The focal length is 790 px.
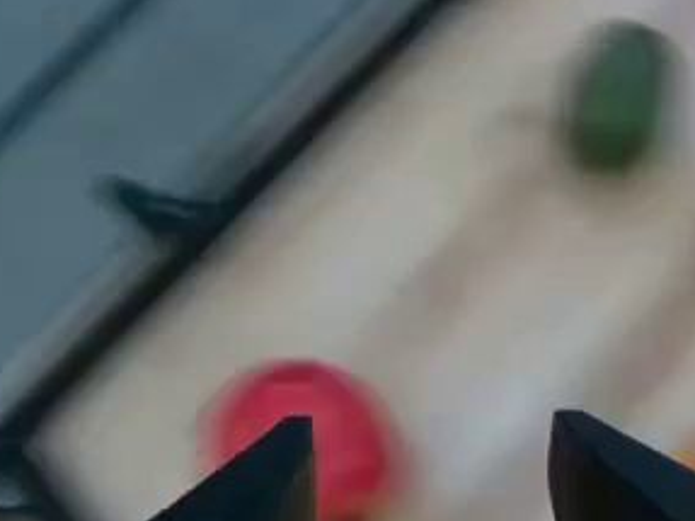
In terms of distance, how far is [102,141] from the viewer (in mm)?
1797

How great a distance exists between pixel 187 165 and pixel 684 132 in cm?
138.9

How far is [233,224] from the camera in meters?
0.44

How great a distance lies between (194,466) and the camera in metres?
0.39

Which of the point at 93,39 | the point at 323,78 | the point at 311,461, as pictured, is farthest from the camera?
the point at 93,39

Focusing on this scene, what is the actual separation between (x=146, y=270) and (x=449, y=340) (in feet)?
0.56

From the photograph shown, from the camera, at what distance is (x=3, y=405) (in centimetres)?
42.2

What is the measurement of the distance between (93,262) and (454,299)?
1385 mm

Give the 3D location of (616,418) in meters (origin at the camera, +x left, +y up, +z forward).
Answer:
(-0.118, -0.069, 0.337)

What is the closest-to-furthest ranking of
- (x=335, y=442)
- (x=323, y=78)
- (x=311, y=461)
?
(x=311, y=461) < (x=335, y=442) < (x=323, y=78)

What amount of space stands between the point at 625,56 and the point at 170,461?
295mm

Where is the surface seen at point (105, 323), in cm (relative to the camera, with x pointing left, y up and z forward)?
(13.2, -3.5, 42.8)

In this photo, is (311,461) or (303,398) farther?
(303,398)

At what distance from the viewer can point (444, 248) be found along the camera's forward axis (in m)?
0.40

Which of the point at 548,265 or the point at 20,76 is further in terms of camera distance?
the point at 20,76

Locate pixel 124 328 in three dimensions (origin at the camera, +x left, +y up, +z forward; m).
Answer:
(0.123, -0.038, 0.432)

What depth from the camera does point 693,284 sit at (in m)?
0.35

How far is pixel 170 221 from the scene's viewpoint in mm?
425

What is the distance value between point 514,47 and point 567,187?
0.320 feet

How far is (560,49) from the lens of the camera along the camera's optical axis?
1.428 ft

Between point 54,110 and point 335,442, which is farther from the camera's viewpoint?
point 54,110

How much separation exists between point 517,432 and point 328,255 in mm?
138

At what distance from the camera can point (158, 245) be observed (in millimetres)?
436
